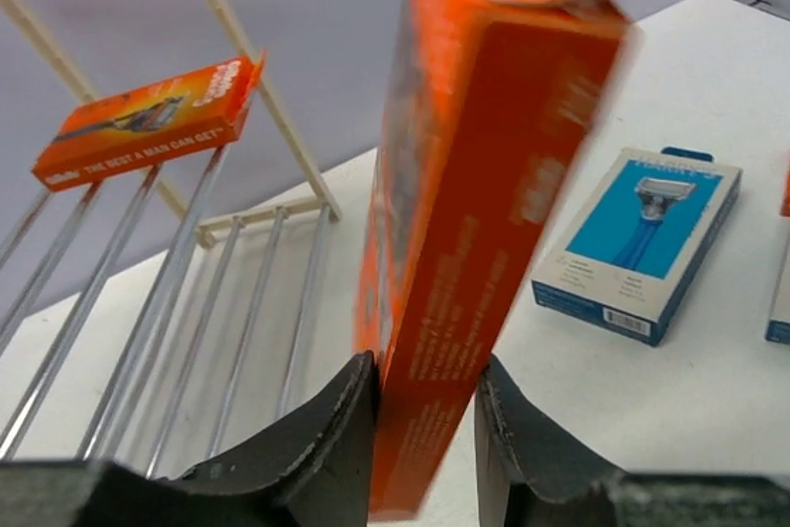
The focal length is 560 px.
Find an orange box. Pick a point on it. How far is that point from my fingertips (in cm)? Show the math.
Where the fingertips would meet: at (431, 363), depth ~ 14.9 cm
Orange box: at (184, 115), depth ~ 43.4 cm
Forward = object depth - fingertip depth = 43.4 - 14.9 = 28.5 cm
Right of the fingertips ~ -20.3 cm
Down from the fingertips ~ -16.2 cm
Total distance = sqrt(forward**2 + right**2 + down**2) = sqrt(28.5**2 + (-20.3)**2 + (-16.2)**2) = 38.6 cm
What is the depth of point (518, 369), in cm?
46.3
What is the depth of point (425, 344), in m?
0.118
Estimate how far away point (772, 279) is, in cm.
45.2
